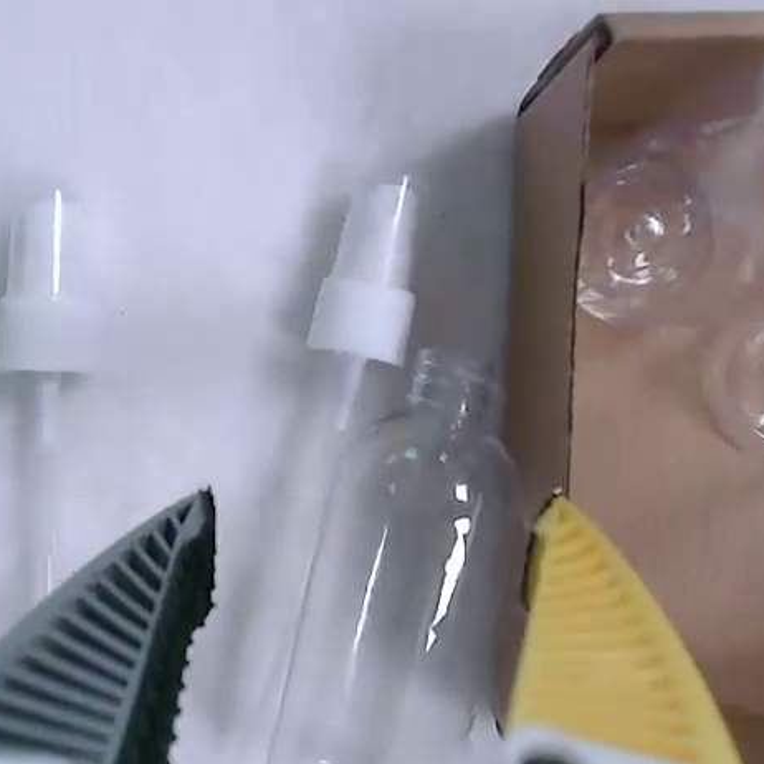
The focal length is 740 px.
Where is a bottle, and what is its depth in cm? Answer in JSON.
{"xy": [417, 500], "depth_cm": 19.2}
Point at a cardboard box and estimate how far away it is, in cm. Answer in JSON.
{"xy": [609, 425], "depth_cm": 19.0}
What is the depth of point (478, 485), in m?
0.192
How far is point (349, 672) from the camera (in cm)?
19.4
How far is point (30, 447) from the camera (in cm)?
19.2
